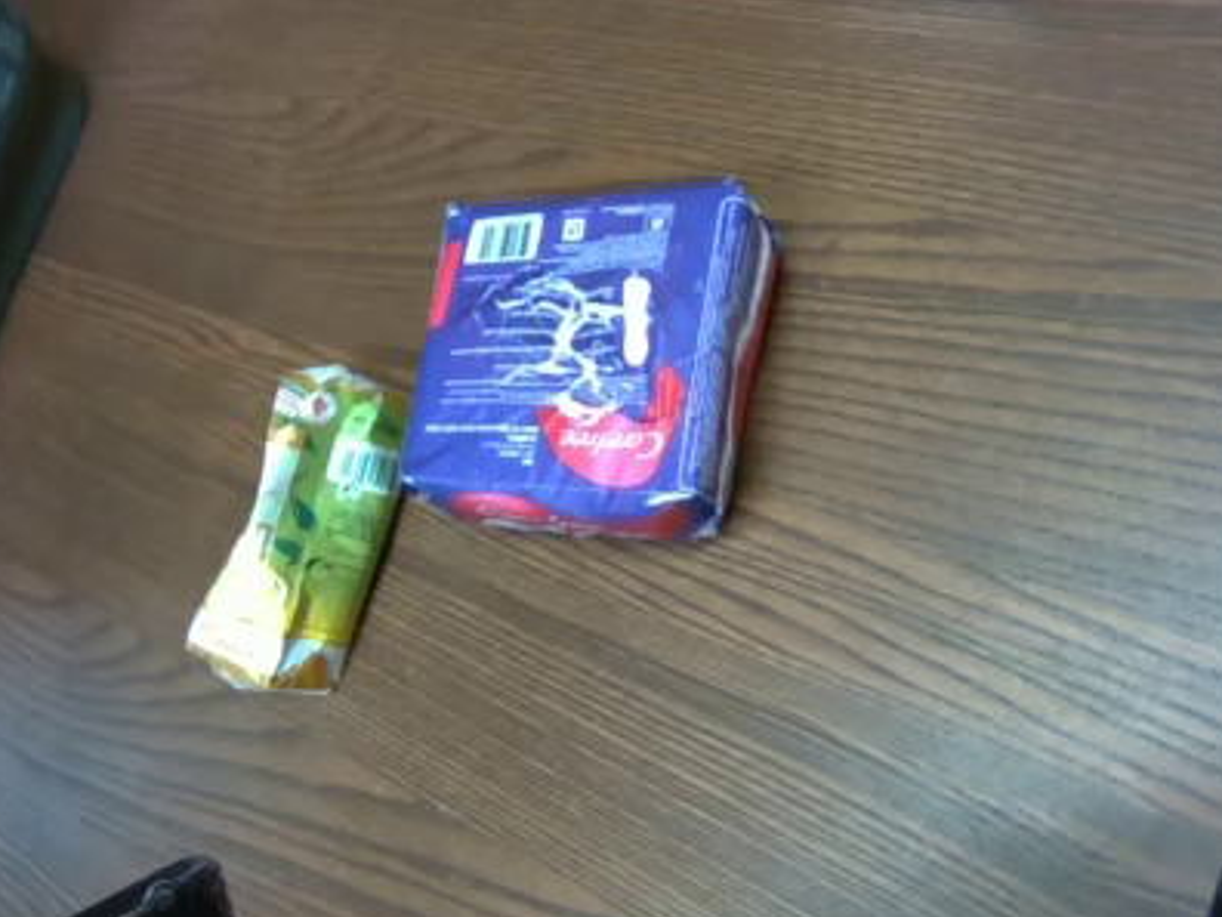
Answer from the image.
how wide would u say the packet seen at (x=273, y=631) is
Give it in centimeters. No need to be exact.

Close to 5 centimeters.

